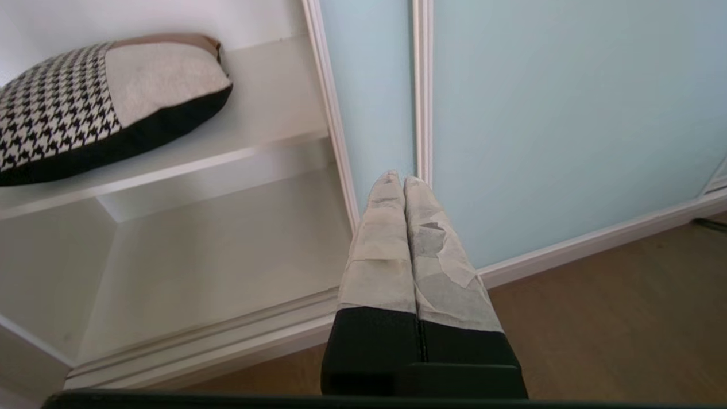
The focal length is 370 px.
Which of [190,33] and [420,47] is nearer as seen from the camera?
[420,47]

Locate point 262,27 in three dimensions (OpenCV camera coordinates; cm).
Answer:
(-24.4, -42.1, 88.1)

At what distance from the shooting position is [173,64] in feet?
1.927

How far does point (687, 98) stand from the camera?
68.3 cm

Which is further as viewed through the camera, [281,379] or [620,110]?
[281,379]

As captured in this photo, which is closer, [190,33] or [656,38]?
[656,38]

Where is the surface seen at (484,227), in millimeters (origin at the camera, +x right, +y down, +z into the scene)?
(251, 48, 780)

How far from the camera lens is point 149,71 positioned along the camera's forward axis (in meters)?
0.583

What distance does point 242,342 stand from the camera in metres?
0.881

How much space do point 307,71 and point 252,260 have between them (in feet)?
1.837

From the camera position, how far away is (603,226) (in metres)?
0.919

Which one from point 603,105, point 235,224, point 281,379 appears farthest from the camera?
point 235,224

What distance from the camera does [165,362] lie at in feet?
2.830

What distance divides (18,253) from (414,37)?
896 mm

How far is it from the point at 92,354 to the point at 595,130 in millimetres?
1197

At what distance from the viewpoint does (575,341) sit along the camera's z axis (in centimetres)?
84.8

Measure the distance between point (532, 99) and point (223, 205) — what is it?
0.991 m

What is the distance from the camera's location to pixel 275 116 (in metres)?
0.646

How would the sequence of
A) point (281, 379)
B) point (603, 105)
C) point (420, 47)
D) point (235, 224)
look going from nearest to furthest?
point (420, 47) → point (603, 105) → point (281, 379) → point (235, 224)

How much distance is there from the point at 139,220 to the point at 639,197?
4.697 feet

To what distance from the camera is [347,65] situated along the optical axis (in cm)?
50.0

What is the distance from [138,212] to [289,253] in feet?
1.827

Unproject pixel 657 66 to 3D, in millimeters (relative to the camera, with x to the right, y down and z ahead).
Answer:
(489, -229, 612)
